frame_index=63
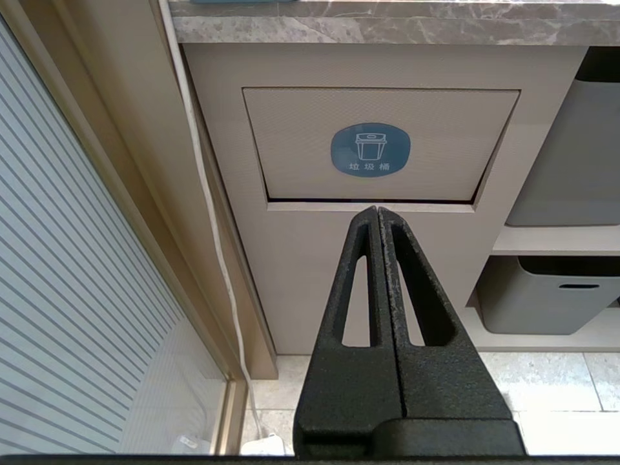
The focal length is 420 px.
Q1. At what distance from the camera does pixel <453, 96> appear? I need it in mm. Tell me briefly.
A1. The distance from the camera to pixel <453, 96> is 454 mm.

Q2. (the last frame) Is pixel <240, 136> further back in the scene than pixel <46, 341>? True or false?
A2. true

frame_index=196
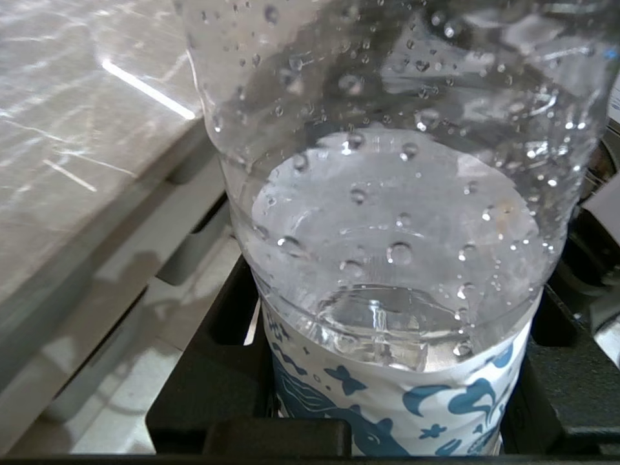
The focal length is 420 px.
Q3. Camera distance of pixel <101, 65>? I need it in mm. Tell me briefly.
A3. Pixel <101, 65> has a depth from the camera of 362 mm.

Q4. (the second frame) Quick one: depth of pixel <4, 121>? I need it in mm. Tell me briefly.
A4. Pixel <4, 121> lies at roughly 303 mm from the camera.

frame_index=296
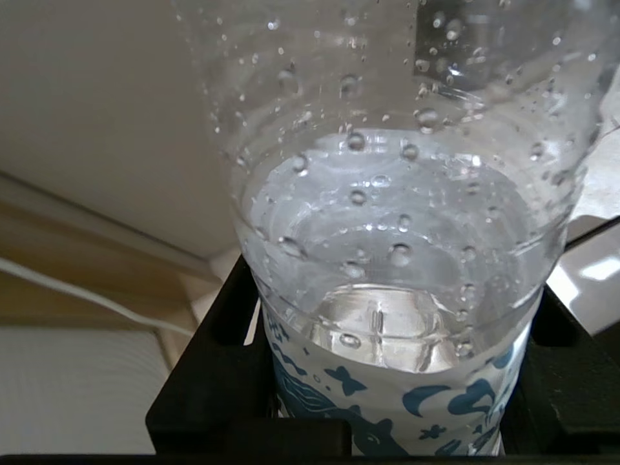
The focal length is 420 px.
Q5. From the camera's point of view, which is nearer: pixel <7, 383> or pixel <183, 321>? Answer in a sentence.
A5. From the camera's viewpoint, the closer of pixel <7, 383> and pixel <183, 321> is pixel <7, 383>.

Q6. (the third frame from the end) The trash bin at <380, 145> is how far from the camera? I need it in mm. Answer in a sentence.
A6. The distance from the camera to the trash bin at <380, 145> is 527 mm.

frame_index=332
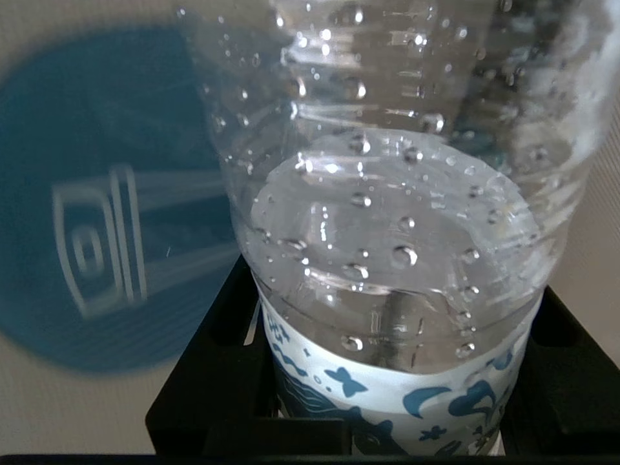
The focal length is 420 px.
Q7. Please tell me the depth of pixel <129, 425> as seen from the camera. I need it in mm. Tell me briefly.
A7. Pixel <129, 425> is at a depth of 128 mm.

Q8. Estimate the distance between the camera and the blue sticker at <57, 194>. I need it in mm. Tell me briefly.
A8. The depth of the blue sticker at <57, 194> is 83 mm.

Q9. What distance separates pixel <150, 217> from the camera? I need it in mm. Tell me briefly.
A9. Measured from the camera, pixel <150, 217> is 96 mm away.

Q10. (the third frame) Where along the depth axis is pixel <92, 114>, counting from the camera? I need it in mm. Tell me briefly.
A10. The distance between the lens and pixel <92, 114> is 353 mm.

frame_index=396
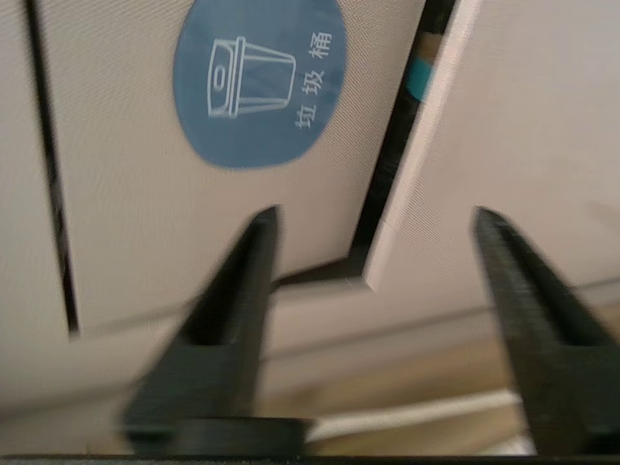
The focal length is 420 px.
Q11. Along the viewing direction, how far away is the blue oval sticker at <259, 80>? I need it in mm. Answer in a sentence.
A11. The blue oval sticker at <259, 80> is at a depth of 215 mm.

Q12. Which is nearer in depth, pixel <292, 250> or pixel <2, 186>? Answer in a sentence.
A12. The nearer to the camera, of pixel <292, 250> and pixel <2, 186>, is pixel <2, 186>.

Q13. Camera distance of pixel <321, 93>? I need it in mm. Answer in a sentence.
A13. From where the picture was taken, pixel <321, 93> is about 239 mm away.

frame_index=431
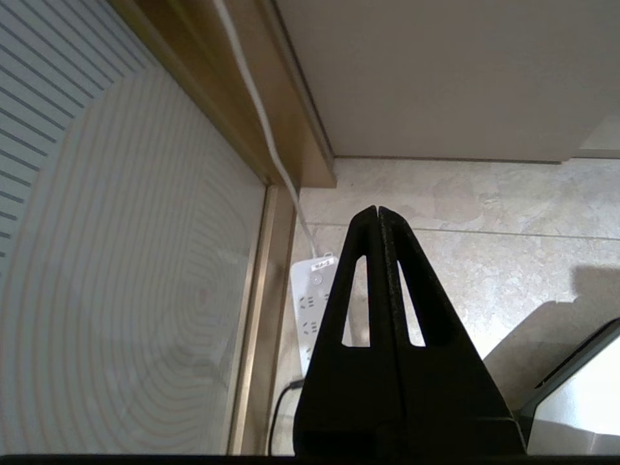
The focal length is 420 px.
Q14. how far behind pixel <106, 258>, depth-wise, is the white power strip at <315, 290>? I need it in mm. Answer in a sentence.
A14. The camera's distance to the white power strip at <315, 290> is greater than its distance to pixel <106, 258> by 379 mm.

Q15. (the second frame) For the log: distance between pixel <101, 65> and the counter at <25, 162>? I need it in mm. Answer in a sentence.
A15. The 3D distance between pixel <101, 65> and the counter at <25, 162> comes to 117 mm.

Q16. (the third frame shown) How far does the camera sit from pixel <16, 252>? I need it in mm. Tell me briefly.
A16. From the lens, pixel <16, 252> is about 397 mm away.

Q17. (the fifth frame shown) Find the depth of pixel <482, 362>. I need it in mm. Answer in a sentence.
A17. The estimated depth of pixel <482, 362> from the camera is 416 mm.

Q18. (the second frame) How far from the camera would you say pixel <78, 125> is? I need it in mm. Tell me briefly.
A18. Pixel <78, 125> appears at a camera distance of 321 mm.

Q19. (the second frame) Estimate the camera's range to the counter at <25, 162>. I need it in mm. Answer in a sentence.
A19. In camera coordinates, the counter at <25, 162> has a depth of 291 mm.

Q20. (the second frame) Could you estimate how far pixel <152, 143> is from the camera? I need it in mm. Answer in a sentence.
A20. From where the picture was taken, pixel <152, 143> is about 333 mm away.

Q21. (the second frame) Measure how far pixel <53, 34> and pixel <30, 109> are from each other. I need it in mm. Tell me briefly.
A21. Straight-line distance, pixel <53, 34> to pixel <30, 109>: 90 mm.

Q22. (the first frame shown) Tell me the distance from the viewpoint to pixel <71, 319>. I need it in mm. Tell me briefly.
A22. The depth of pixel <71, 319> is 410 mm.

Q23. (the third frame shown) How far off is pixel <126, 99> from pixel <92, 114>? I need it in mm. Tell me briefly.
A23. The Euclidean distance from pixel <92, 114> to pixel <126, 99> measures 29 mm.

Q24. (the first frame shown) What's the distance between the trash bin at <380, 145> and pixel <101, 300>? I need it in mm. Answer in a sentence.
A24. Pixel <101, 300> lies at a distance from the trash bin at <380, 145> of about 362 mm.

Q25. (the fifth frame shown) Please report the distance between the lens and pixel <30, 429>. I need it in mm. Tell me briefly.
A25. The camera sees pixel <30, 429> at a depth of 242 mm.

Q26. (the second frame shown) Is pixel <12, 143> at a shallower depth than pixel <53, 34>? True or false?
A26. true

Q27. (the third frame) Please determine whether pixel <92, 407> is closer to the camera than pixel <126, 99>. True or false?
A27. false

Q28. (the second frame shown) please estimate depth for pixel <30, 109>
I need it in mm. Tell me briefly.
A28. Pixel <30, 109> is at a depth of 315 mm.

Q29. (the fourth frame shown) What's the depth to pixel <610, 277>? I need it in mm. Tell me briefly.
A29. The z-distance from the camera to pixel <610, 277> is 215 mm.

